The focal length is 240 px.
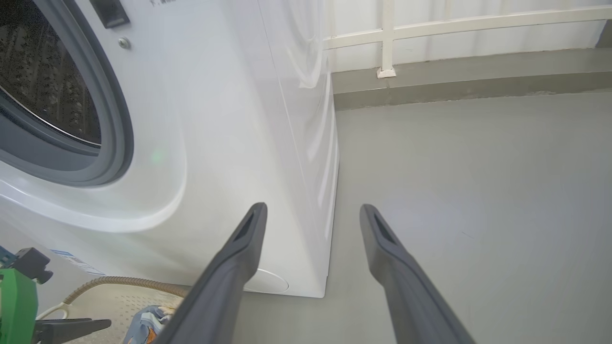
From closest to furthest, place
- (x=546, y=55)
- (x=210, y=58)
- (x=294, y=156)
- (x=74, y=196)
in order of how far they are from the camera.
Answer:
(x=210, y=58) < (x=294, y=156) < (x=74, y=196) < (x=546, y=55)

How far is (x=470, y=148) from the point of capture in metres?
0.613

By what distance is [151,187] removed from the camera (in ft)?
0.913

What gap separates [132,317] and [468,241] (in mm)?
654

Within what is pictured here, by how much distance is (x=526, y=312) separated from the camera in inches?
12.88

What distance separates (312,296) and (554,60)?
3.552ft

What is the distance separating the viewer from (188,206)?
25.8 centimetres

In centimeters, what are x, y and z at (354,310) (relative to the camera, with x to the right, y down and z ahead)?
(8.1, 23.3, 38.7)

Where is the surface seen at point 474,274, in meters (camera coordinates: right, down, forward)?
(0.286, 0.174, 0.386)

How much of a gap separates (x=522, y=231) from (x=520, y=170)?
0.596 feet

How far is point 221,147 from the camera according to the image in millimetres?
192

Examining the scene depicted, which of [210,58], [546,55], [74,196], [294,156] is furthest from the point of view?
[546,55]

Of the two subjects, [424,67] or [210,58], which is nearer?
[210,58]

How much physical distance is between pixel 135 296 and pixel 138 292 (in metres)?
0.027

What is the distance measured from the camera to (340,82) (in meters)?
0.920

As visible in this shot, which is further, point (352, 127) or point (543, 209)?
point (352, 127)

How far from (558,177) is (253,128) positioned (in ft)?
2.208

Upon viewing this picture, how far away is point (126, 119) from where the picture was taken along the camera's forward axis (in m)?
0.215

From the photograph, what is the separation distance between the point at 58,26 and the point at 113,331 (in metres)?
0.502

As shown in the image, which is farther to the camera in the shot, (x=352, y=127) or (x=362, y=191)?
(x=352, y=127)

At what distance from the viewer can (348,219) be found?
52.8cm

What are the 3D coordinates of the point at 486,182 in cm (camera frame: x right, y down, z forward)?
(41.2, 2.6, 52.1)

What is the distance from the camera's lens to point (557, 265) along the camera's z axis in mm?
362
